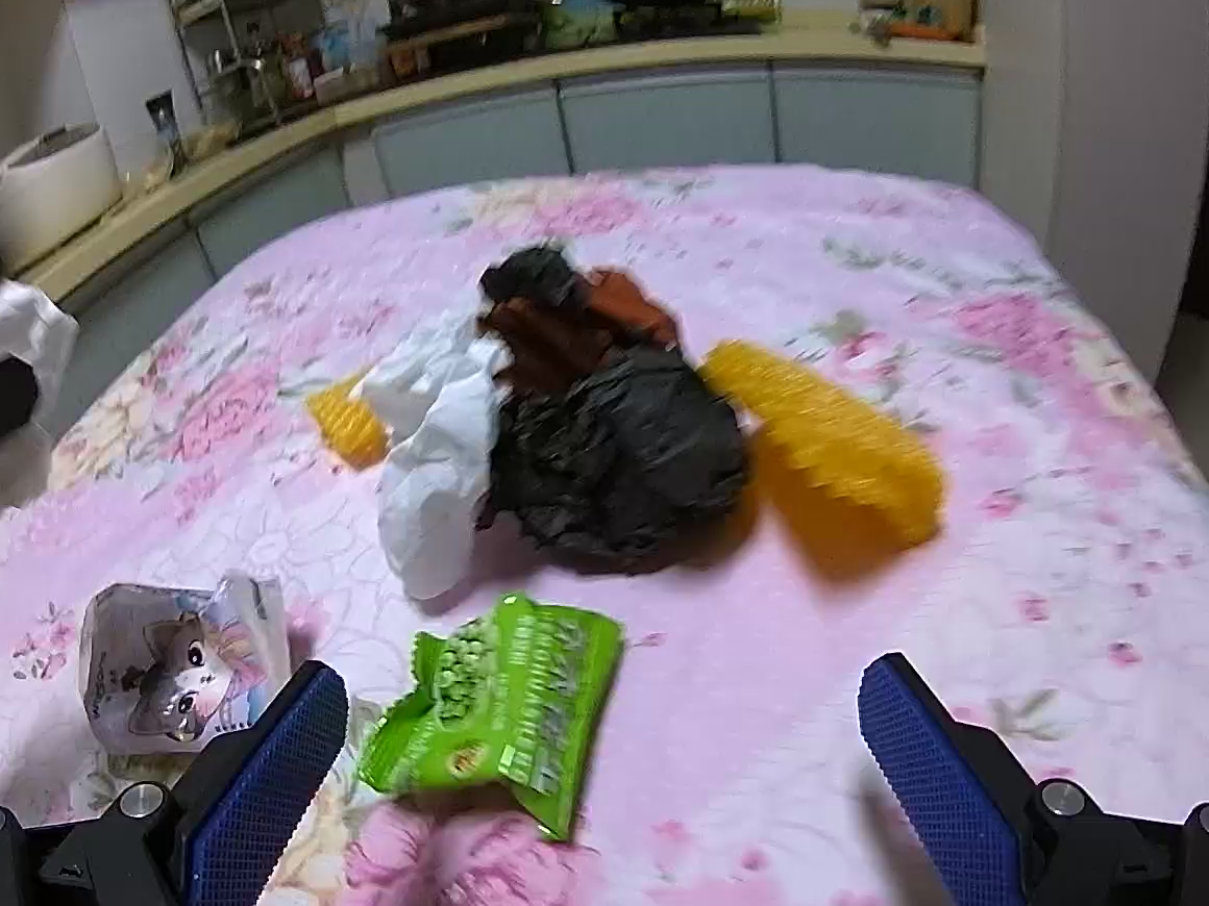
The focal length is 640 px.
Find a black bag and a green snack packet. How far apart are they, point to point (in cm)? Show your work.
Black bag: at (620, 474), depth ≈ 17.4 cm
Green snack packet: at (506, 713), depth ≈ 13.4 cm
Gap in the image plane ≈ 5.9 cm
Depth gap = 17.4 - 13.4 = 4.0 cm
Distance = sqrt(gap in the image plane^2 + depth gap^2) = sqrt(5.9^2 + 4.0^2) = 7.1 cm
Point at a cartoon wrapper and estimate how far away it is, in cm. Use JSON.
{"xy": [182, 672], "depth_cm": 15.4}
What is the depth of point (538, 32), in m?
1.20
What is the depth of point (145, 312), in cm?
63.3
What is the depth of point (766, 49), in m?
0.84
